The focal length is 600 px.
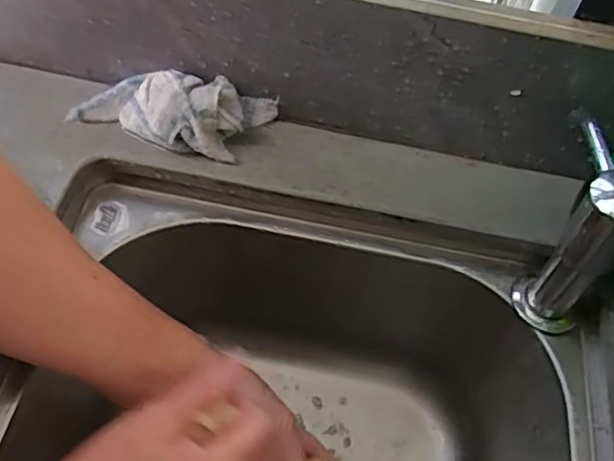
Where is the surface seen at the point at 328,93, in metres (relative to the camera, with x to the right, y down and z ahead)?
(0.015, -0.097, 0.423)

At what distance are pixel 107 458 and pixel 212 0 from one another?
0.883 feet

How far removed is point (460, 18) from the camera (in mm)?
356

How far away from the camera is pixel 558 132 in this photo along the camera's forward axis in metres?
0.41

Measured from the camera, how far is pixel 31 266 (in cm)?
30.2

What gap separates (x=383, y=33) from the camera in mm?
371

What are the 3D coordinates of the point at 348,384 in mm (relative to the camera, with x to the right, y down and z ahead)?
(38, 142, 553)

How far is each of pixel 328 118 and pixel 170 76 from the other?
11.7cm

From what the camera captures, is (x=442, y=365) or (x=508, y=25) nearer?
(x=508, y=25)

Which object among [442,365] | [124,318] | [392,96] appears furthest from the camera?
[442,365]

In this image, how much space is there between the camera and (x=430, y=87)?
40.1 centimetres

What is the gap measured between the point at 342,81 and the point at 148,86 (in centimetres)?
13.5

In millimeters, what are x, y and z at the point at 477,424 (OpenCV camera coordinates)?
(147, 168, 516)

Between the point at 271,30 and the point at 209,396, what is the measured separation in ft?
0.75

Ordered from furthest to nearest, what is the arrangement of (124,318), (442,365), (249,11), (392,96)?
(442,365), (392,96), (249,11), (124,318)

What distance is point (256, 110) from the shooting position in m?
0.44

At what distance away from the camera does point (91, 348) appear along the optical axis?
320 millimetres

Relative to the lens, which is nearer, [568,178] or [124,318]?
[124,318]

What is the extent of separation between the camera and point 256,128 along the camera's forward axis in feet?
1.46

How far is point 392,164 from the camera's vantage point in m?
0.44

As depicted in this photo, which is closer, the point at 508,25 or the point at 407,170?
the point at 508,25

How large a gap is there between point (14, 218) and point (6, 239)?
11 mm

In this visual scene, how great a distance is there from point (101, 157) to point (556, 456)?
1.383 ft
